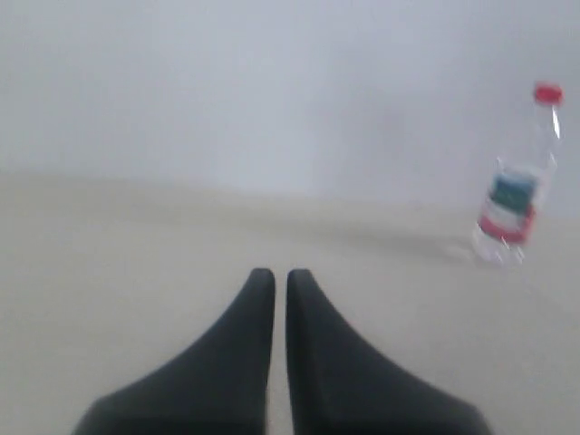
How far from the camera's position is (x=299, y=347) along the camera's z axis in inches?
3.25

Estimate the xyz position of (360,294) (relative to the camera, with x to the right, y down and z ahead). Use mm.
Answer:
(82, 110, 507)

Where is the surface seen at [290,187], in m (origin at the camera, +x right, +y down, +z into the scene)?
(0.003, -0.016, 0.683)

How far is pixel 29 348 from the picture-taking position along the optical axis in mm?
368

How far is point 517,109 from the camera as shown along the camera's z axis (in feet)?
2.18

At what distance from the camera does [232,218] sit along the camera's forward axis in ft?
2.02

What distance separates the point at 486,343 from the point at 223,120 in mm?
420

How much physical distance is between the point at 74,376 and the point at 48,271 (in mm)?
147

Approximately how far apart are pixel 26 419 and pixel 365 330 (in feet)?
0.97

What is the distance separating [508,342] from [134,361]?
371 millimetres

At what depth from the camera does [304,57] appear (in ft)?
1.95

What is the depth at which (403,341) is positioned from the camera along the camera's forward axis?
1.462 ft

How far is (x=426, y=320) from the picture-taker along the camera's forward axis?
0.48 meters

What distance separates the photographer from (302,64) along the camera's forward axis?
597mm

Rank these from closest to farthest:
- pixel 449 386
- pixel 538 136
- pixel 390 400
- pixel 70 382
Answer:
pixel 390 400 < pixel 70 382 < pixel 449 386 < pixel 538 136

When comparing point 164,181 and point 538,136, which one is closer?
point 538,136

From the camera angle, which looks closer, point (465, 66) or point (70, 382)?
point (70, 382)

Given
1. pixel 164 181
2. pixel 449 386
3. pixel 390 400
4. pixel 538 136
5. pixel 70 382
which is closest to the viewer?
pixel 390 400

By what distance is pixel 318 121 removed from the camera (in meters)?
0.64

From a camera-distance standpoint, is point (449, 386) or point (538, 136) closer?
point (449, 386)

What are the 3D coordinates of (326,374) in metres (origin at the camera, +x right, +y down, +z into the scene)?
(0.006, 0.026, 0.066)

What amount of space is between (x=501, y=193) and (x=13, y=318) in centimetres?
55.7

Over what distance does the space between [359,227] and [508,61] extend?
0.31 metres
